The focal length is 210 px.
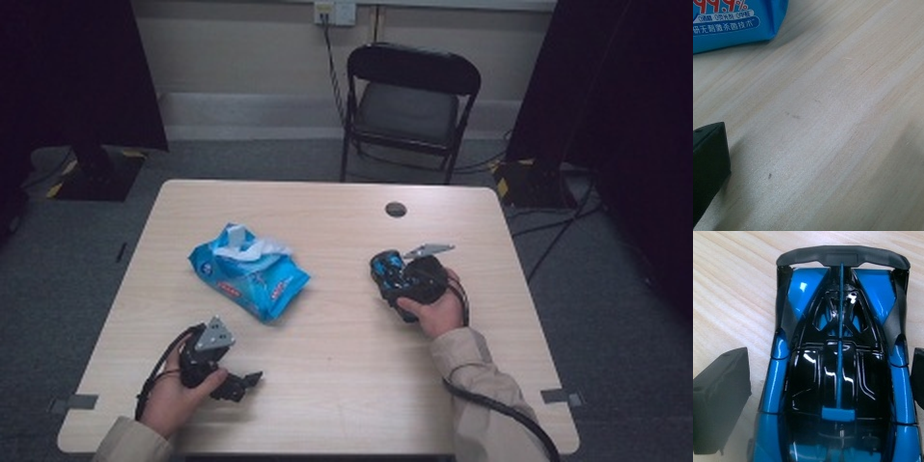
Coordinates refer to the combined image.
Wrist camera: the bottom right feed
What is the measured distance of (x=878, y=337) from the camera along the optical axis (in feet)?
0.263

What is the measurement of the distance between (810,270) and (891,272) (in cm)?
3.5

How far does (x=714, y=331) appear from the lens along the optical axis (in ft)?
0.434

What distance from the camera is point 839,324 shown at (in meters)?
0.082

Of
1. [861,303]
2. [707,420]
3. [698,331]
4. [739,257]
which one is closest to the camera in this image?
[707,420]

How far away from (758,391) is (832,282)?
6.8 cm

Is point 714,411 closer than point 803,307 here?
Yes

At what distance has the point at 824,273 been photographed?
8.8cm

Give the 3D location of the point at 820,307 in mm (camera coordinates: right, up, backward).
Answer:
(5, 16, -84)

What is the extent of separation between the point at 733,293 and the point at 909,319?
0.118m

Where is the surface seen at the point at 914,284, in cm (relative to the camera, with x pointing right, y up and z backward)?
(7.2, 4.2, -13.9)

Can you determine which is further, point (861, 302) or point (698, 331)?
point (698, 331)

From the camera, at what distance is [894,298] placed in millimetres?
85

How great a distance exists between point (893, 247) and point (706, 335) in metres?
0.147

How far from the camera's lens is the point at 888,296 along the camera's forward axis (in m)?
0.085

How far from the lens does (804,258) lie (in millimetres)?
92

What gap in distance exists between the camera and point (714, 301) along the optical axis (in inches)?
5.64
